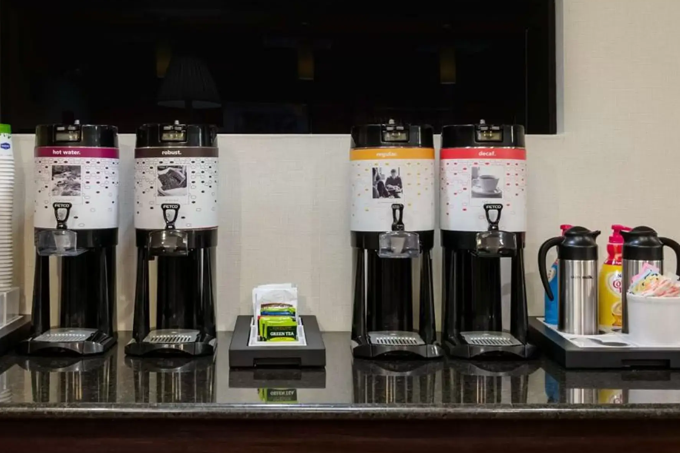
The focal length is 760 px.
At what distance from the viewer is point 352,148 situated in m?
1.64

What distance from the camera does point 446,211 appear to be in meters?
1.63

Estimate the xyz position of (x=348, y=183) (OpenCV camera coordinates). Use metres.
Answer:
(0.02, -0.10, 1.76)

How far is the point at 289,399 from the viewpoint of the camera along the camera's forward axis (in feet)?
4.12

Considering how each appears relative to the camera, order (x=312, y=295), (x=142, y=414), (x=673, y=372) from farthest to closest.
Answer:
(x=312, y=295), (x=673, y=372), (x=142, y=414)

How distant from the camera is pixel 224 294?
1.84 metres

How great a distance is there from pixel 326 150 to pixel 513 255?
529 millimetres

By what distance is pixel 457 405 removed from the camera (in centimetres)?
124

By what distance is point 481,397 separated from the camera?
1.29 metres

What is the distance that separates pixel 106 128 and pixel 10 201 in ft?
1.04

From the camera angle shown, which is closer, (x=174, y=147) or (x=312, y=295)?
(x=174, y=147)

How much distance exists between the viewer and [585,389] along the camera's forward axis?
1336mm

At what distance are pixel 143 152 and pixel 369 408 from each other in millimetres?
731

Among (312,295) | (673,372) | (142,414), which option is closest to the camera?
(142,414)

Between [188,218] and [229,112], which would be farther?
[229,112]

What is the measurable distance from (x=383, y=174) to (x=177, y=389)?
1.98 ft

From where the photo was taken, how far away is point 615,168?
1.88 meters

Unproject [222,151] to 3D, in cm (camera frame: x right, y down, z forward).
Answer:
(-29, -18, 184)

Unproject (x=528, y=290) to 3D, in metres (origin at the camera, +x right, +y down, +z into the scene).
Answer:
(0.46, 0.16, 1.89)

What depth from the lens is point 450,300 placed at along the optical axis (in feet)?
5.35

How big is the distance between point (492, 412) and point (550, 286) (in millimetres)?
549

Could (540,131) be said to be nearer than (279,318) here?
No

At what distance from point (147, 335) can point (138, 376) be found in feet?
0.68
